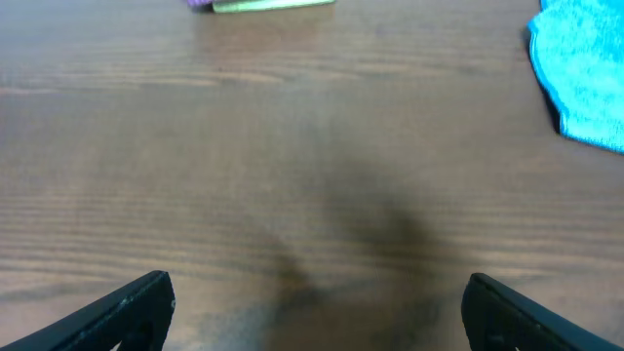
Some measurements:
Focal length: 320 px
[request] Which ways, and how much each, should the gripper shift so its fingertips land on the blue cloth at (577, 27)? (Unit: cm) A rough figure will do.
[reply] right: 24 cm; up: 7 cm; forward: 25 cm
